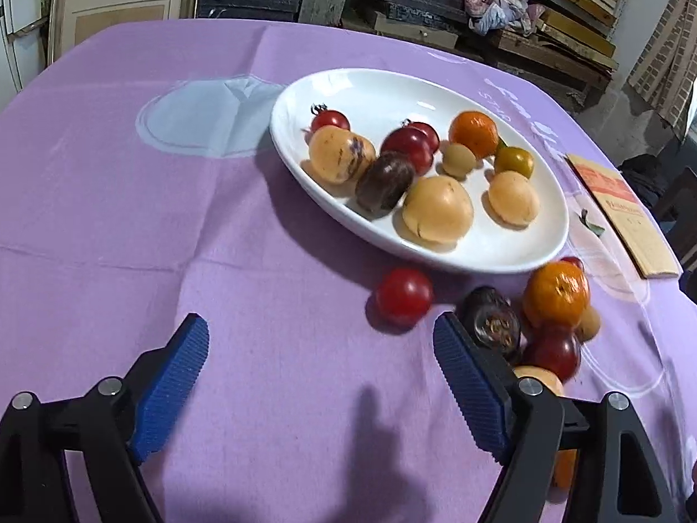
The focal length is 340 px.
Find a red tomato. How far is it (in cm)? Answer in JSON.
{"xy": [404, 295], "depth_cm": 16.7}
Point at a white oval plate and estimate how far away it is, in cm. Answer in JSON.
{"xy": [377, 100], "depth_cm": 33.3}
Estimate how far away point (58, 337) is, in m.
0.135
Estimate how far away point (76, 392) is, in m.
0.120
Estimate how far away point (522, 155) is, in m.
0.260
